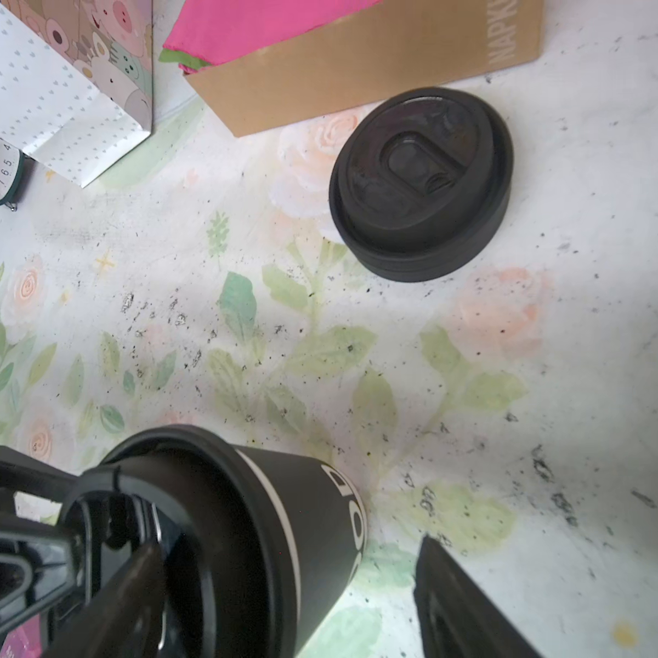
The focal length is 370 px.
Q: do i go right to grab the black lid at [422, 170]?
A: Yes.
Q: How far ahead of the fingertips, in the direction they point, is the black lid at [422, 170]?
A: 13.1 cm along the approach axis.
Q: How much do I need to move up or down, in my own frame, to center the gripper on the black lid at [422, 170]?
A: 7.8 cm up relative to the gripper axis.
